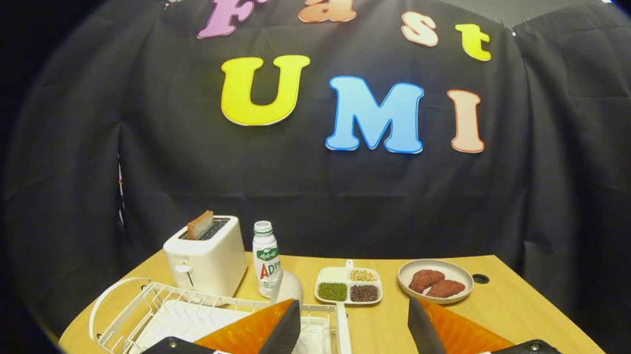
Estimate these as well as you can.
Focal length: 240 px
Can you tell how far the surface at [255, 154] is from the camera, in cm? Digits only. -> 78.9
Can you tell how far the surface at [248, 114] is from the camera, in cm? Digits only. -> 76.3
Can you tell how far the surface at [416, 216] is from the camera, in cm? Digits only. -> 79.2
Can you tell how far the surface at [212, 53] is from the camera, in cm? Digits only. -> 73.2
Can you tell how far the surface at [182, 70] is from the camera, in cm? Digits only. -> 74.0
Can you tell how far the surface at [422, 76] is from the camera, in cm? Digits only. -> 74.5
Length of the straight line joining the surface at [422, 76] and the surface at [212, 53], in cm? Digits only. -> 76.7
